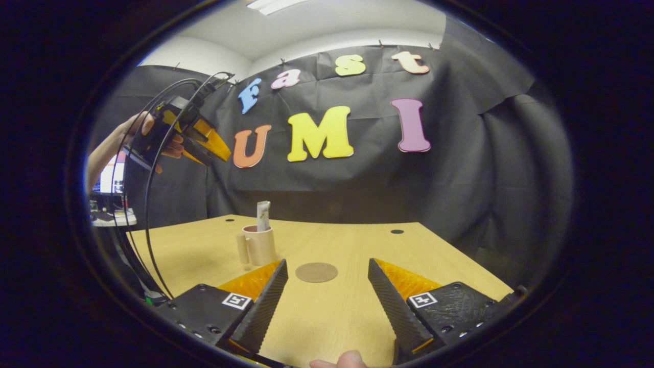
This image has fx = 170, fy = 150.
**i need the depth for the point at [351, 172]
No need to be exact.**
74 cm

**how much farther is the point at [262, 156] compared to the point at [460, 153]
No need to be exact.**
37 cm

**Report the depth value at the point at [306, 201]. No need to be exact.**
83 cm

